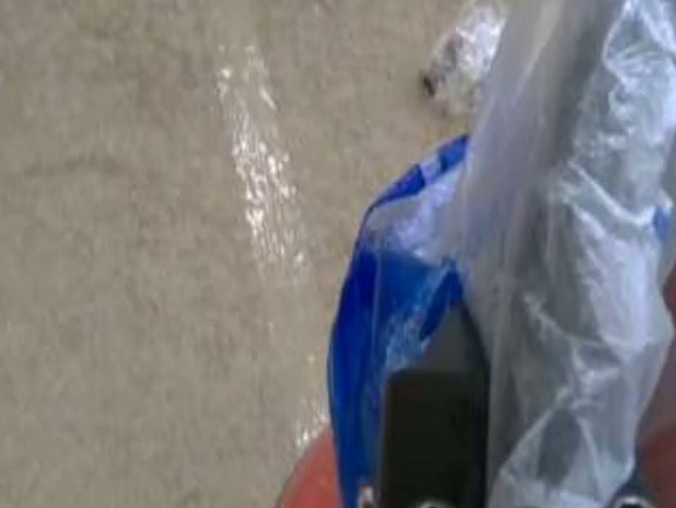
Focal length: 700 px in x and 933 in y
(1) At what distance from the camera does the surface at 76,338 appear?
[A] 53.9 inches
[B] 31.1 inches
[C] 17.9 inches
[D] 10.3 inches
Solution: C
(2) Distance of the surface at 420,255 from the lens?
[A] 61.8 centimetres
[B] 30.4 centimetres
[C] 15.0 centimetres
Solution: C
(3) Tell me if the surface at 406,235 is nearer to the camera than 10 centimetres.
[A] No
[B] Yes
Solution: A
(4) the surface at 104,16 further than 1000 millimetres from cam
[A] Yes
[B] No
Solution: B
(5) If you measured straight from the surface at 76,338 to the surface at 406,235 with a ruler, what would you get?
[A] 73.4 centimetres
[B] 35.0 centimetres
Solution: B
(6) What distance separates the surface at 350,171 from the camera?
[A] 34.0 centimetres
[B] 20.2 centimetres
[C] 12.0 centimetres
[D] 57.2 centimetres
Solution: D
